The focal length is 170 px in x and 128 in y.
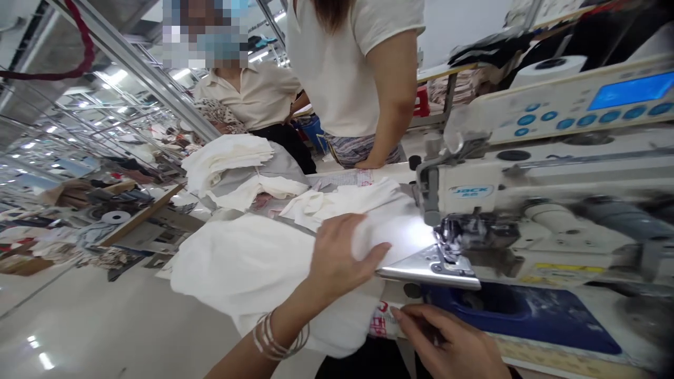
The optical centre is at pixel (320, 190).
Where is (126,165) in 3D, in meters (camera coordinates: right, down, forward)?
(-1.121, -0.195, 0.956)

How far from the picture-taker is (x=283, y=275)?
322mm

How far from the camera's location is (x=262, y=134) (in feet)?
3.06

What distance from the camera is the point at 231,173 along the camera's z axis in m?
0.49

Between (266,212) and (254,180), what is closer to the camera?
(254,180)

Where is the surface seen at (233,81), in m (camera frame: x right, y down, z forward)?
(-0.387, -0.648, 0.740)

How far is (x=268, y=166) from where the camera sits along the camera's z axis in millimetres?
541

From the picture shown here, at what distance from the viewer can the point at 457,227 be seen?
0.19 meters

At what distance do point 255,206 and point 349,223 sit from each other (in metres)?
0.48

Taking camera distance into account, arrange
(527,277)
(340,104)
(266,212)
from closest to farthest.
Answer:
(527,277)
(340,104)
(266,212)

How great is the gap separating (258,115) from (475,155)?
93.0cm

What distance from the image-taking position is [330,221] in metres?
0.24

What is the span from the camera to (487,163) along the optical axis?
141 mm

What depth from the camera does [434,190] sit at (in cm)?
16.8

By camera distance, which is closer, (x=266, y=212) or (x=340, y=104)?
(x=340, y=104)

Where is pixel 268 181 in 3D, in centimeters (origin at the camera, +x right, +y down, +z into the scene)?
(-15.5, -3.7, 50.6)

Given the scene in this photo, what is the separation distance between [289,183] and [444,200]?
422mm

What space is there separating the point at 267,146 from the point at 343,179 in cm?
29.7

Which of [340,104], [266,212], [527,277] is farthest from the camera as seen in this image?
[266,212]

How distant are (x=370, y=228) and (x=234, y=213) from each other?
512 millimetres

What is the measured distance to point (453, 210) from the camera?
0.17 metres

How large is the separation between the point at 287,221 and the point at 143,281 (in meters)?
2.06
